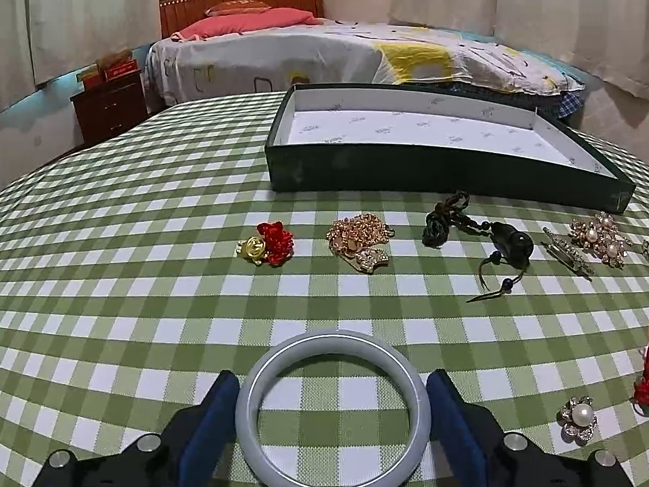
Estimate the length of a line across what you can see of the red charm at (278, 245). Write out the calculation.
True span ≈ 2.2 cm
Edge pixels: (272, 223), (283, 263)
Apparent span = √((283 - 272)² + (263 - 223)²) = 41 px
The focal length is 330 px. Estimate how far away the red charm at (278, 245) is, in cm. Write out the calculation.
Depth = focal length × true span / apparent span = 330 × 2.2 / 41 = 17.7 cm
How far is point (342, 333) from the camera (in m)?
0.132
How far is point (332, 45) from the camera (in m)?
0.536
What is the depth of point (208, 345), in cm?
13.6
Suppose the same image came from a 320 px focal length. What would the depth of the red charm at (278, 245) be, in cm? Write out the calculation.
Depth = focal length × true span / apparent span = 320 × 2.2 / 41 = 17.2 cm
